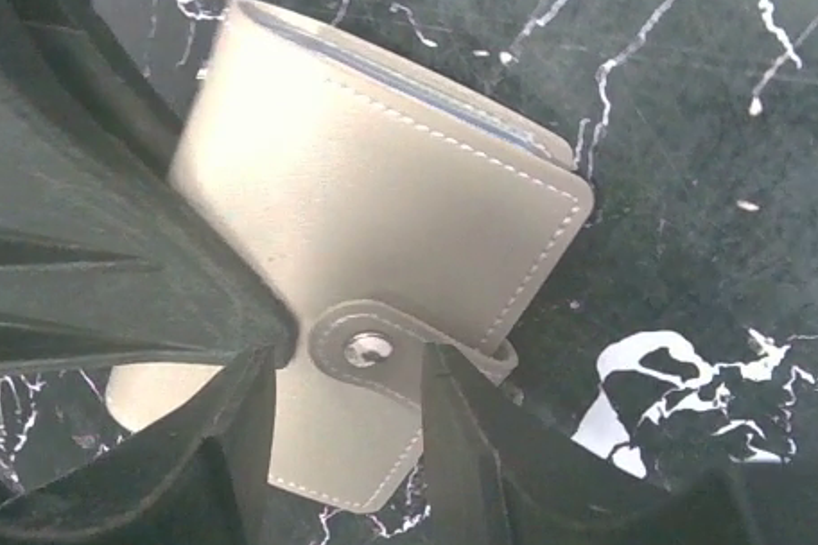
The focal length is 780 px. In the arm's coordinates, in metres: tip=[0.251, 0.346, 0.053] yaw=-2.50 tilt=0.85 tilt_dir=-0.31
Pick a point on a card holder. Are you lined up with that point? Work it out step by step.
Card holder: pixel (366, 190)
Going straight down, the gripper lands at: (385, 339)
Gap right in the picture ≈ 0.000 m
Gap up in the picture ≈ 0.031 m
Picture right, in the arm's axes = (cos(yaw), sin(yaw)) = (cos(-2.50), sin(-2.50)) = (-0.801, -0.598)
Picture up, in the arm's axes = (-sin(yaw), cos(yaw)) = (0.598, -0.801)
Move = gap right * picture right + gap up * picture up = 0.000 * (-0.801, -0.598) + 0.031 * (0.598, -0.801) = (0.019, -0.025) m
Goal = tip + move = (0.251, 0.346) + (0.019, -0.025) = (0.270, 0.321) m
Length of the move = sqrt(0.019^2 + (-0.025)^2) = 0.031 m
Lined up (within 0.02 m)? 0.031 >= 0.02, so no
